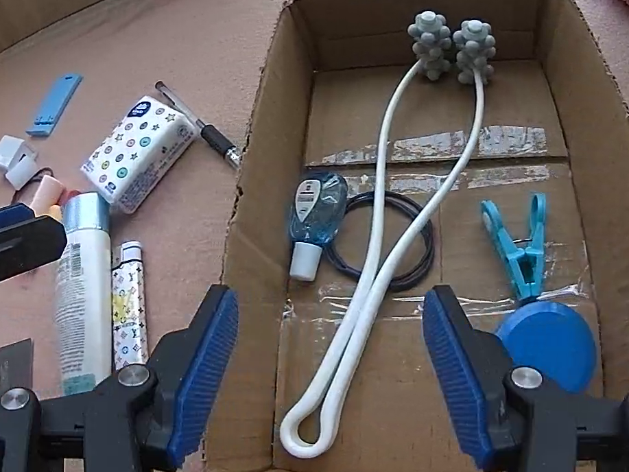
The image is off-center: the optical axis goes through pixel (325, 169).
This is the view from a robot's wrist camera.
- pos of the teal clip relative to cam, x forward, y right, z up, in cm
= (18.2, 9.2, -3.8)
- Measured from the camera, what are the coordinates of the small blue bottle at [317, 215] along x forward, y right, z up? Please use cm.
= (20.8, -0.6, -1.6)
- With the camera at the origin and axes x forward, y right, z up, what are the coordinates of the dark card in cm?
= (22.5, -24.8, -14.1)
